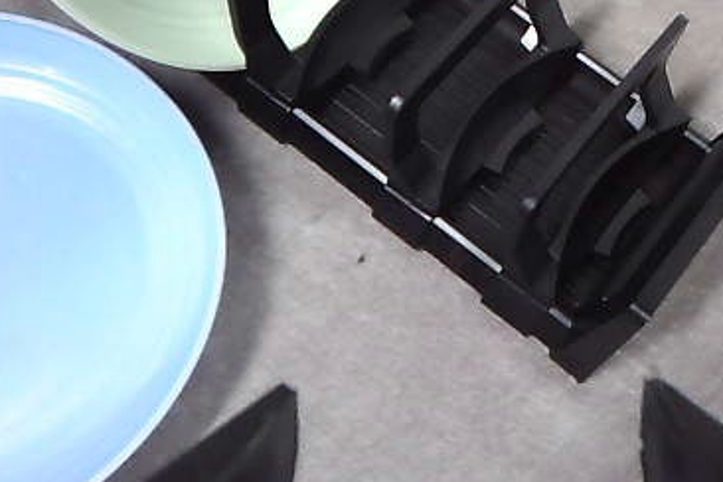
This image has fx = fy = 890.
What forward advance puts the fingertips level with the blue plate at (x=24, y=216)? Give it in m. 0.203
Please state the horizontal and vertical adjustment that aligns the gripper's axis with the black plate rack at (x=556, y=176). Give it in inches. 1.1 right, 1.0 down
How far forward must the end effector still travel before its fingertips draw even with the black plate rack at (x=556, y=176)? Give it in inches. 6.7
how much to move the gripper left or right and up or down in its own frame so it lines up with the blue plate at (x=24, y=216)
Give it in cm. 16.5 left, 5.4 down
